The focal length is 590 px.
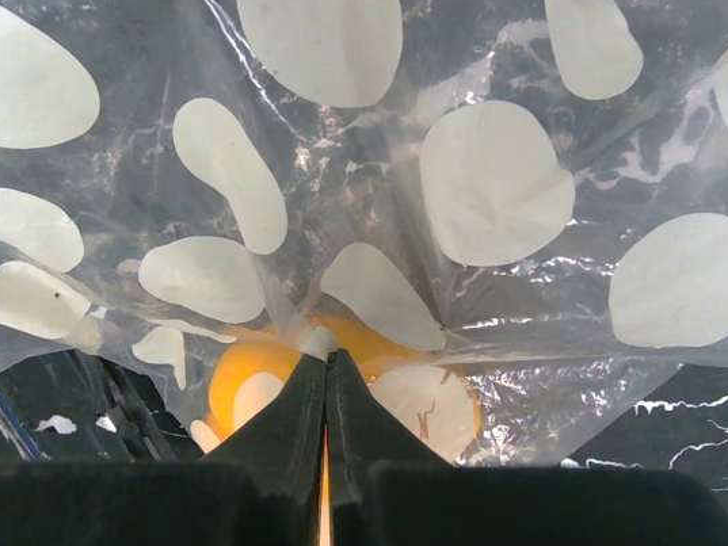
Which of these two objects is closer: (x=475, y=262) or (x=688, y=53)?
(x=688, y=53)

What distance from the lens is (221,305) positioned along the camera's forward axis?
0.20 metres

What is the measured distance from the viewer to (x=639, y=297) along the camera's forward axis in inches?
6.97

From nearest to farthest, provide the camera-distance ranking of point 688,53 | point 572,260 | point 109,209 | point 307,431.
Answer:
point 307,431, point 688,53, point 572,260, point 109,209

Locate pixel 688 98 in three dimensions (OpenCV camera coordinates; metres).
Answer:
(0.086, -0.046, 0.160)

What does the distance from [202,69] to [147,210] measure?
5.2cm

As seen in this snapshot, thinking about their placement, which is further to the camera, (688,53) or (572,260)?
(572,260)

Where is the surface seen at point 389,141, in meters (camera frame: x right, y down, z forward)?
(0.008, -0.040, 0.182)

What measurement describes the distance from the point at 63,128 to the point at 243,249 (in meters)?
0.08

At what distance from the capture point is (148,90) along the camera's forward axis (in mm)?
193

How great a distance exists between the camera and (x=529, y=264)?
0.603ft

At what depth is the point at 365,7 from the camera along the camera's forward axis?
0.17 metres

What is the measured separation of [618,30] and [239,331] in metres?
0.14

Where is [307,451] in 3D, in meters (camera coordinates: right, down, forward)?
(-0.008, 0.026, 0.085)

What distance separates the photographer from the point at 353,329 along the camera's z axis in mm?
181

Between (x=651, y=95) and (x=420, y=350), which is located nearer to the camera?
(x=651, y=95)

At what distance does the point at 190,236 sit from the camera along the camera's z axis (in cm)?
20.0

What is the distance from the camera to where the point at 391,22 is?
0.553 feet

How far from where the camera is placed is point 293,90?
179mm

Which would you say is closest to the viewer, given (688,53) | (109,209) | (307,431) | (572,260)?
(307,431)

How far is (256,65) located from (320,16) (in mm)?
24

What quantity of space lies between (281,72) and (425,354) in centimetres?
9.7

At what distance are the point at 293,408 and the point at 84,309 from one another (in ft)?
0.47
